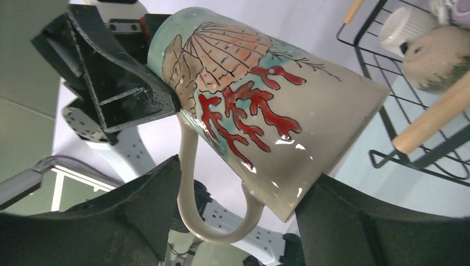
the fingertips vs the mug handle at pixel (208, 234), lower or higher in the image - Higher.
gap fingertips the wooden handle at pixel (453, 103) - 7.0 in.
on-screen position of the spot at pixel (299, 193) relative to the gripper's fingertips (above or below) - Below.
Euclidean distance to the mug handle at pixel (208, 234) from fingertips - 1.8 in.
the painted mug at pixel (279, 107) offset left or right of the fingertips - Right by 0.8 in.
